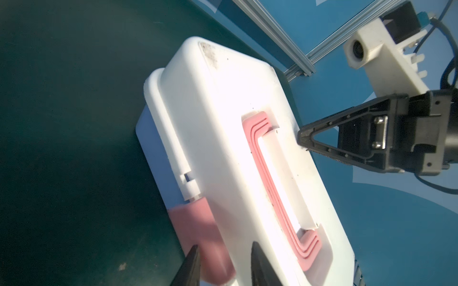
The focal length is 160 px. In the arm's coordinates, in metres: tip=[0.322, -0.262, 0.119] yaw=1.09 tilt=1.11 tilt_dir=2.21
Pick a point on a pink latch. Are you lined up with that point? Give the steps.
Pink latch: pixel (195, 230)
Going straight down, the gripper lands at: (157, 246)
Error right in the image ≈ 0.001 m
Error up in the image ≈ 0.011 m
Image right, in the arm's axes = (cos(yaw), sin(yaw)) = (cos(1.09), sin(1.09)) = (0.462, 0.887)
Image up, in the arm's axes = (-sin(yaw), cos(yaw)) = (-0.887, 0.462)
Move = error right × image right + error up × image up = 0.001 × (0.462, 0.887) + 0.011 × (-0.887, 0.462) = (-0.009, 0.006) m
New position = tip + move = (0.322, -0.262) + (-0.009, 0.006) = (0.313, -0.256) m
Length of the move = √((-0.009)² + 0.006²) = 0.011 m
Lined up (within 0.02 m)? 0.011 < 0.02, so yes
